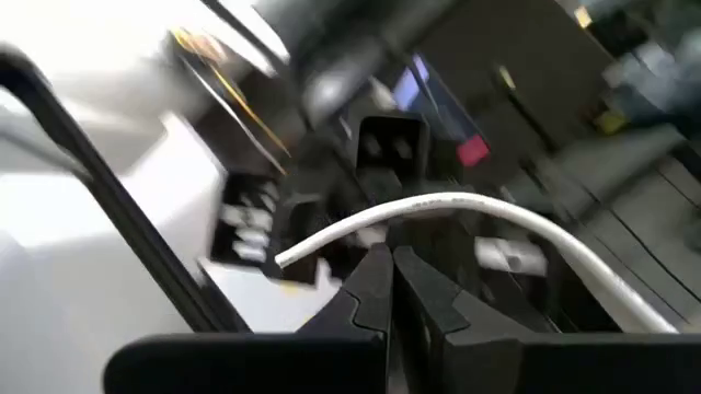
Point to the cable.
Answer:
(438, 205)

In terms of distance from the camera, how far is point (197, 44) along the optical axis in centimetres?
270.4

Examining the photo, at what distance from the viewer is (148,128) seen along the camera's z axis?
10.832 ft

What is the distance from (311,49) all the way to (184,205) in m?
1.944

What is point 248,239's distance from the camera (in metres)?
0.203

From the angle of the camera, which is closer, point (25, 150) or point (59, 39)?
point (25, 150)

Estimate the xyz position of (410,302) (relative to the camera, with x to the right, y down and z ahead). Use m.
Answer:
(0.012, 0.023, 0.079)

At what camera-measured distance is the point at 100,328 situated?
2348 mm

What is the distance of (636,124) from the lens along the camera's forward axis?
2.007 meters

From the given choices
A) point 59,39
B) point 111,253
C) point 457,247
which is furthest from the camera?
point 111,253

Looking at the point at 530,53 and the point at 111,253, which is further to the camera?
the point at 530,53

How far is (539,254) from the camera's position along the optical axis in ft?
0.566

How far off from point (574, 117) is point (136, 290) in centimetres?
386.9

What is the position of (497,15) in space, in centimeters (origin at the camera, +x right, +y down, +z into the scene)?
(123.9, -161.3, 310.0)

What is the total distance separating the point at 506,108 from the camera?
1.291 m

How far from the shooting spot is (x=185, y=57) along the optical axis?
277.4 cm

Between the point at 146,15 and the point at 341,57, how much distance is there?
1574 millimetres

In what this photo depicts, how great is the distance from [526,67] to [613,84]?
1209 millimetres
